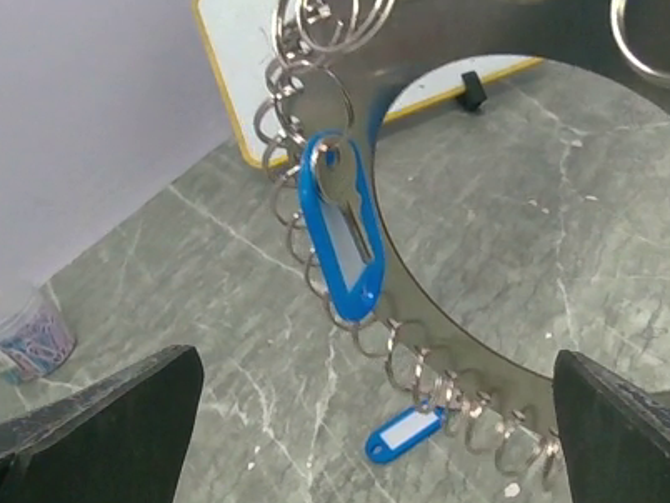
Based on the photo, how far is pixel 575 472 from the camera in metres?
0.123

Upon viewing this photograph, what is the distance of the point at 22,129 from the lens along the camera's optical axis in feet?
2.015

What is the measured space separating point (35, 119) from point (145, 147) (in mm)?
111

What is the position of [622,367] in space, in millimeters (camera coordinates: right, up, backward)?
(147, -59, -319)

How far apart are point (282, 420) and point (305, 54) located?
28.2 cm

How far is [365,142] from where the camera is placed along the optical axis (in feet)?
0.471

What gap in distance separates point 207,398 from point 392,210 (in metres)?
0.200

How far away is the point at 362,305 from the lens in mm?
156

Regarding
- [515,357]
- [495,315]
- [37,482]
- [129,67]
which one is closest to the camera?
[37,482]

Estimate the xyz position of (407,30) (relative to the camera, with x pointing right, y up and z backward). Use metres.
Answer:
(0.014, 0.041, -0.122)

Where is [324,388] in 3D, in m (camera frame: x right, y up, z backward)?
(-0.006, -0.081, -0.385)

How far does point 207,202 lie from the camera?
62.9 centimetres

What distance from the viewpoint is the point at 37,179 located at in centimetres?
63.0

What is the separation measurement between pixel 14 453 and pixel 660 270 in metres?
0.357

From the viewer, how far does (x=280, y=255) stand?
515mm

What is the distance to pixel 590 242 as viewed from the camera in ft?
1.317

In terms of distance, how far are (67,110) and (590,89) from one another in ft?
1.562

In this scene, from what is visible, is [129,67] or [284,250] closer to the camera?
[284,250]

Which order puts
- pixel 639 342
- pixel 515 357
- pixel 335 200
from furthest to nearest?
pixel 515 357, pixel 639 342, pixel 335 200

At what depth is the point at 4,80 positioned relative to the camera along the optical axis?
59.6cm

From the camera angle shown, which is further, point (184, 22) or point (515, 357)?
point (184, 22)

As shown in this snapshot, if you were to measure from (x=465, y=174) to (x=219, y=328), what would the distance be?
8.79 inches

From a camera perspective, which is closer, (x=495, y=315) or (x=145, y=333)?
(x=495, y=315)
